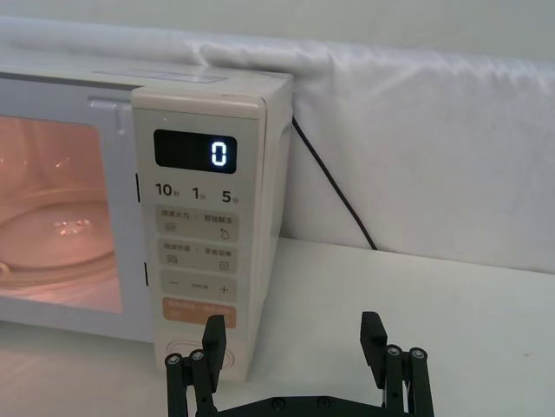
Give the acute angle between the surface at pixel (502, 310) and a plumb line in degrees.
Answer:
90
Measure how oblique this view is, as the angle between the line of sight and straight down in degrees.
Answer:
65
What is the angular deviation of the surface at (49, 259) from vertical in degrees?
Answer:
89
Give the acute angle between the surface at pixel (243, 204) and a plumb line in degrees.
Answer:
0
